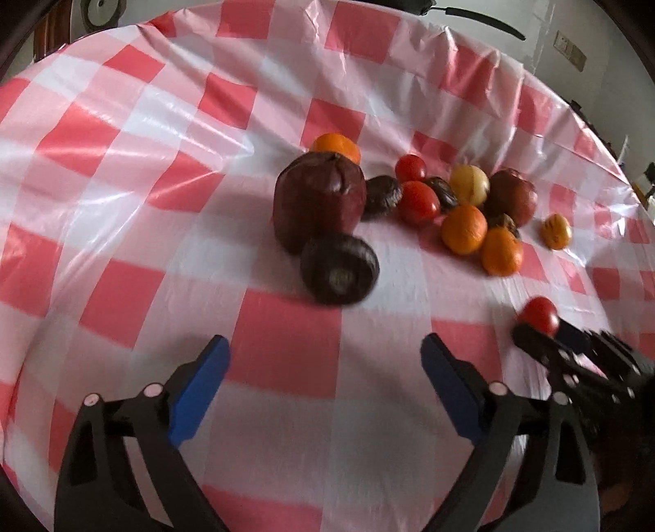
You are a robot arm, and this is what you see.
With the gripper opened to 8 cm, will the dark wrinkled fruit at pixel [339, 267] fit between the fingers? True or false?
True
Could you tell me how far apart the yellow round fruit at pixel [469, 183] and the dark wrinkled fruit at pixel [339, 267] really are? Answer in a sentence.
Measured in 3D, the distance from the yellow round fruit at pixel [469, 183] to the dark wrinkled fruit at pixel [339, 267] is 17.0 cm.
